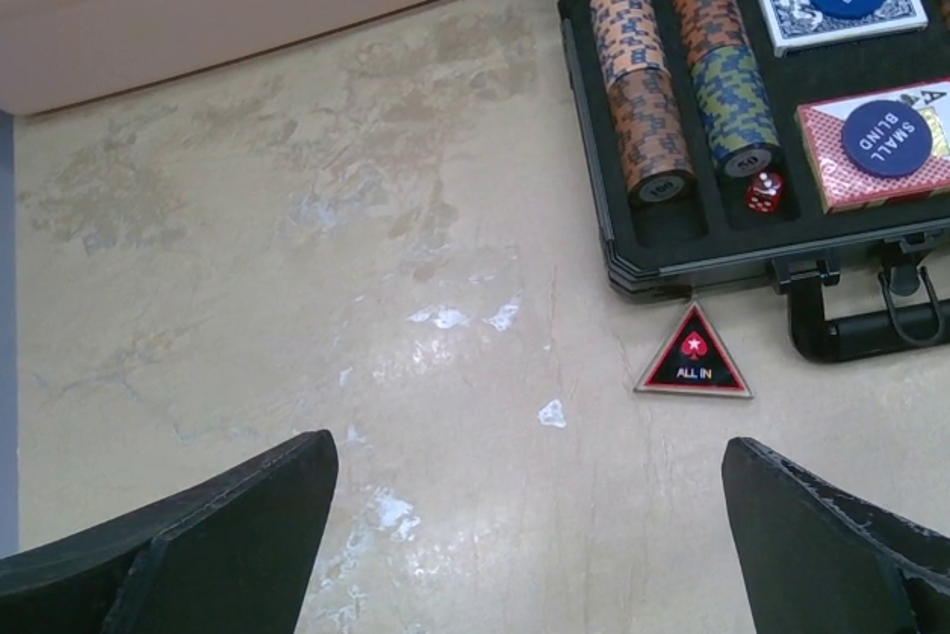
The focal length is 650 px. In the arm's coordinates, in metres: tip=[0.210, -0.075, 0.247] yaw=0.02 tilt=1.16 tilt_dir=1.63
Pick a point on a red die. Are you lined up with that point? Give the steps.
Red die: pixel (767, 180)
Going straight down, the gripper lands at: (586, 511)
Gap right in the image ~ 0.109 m
Gap up in the image ~ 0.179 m
Image right, in the arm's axes = (cos(yaw), sin(yaw)) = (cos(0.02), sin(0.02)) = (1.000, 0.020)
Image up, in the arm's axes = (-sin(yaw), cos(yaw)) = (-0.020, 1.000)
Move = gap right * image right + gap up * image up = 0.109 * (1.000, 0.020) + 0.179 * (-0.020, 1.000) = (0.105, 0.181) m
Goal = tip + move = (0.210, -0.075) + (0.105, 0.181) = (0.315, 0.106) m
Distance to move = sqrt(0.105**2 + 0.181**2) = 0.209 m
Lined up (within 0.02 m)? 0.209 >= 0.02, so no
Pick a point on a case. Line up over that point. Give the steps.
Case: pixel (687, 244)
Going straight down, the gripper lands at: (586, 511)
Gap right in the image ~ 0.061 m
Gap up in the image ~ 0.141 m
Image right, in the arm's axes = (cos(yaw), sin(yaw)) = (cos(0.02), sin(0.02)) = (1.000, 0.020)
Image up, in the arm's axes = (-sin(yaw), cos(yaw)) = (-0.020, 1.000)
Move = gap right * image right + gap up * image up = 0.061 * (1.000, 0.020) + 0.141 * (-0.020, 1.000) = (0.058, 0.142) m
Goal = tip + move = (0.210, -0.075) + (0.058, 0.142) = (0.268, 0.067) m
Distance to move = sqrt(0.058**2 + 0.142**2) = 0.153 m
Lined up already (within 0.02 m)? 0.153 >= 0.02, so no
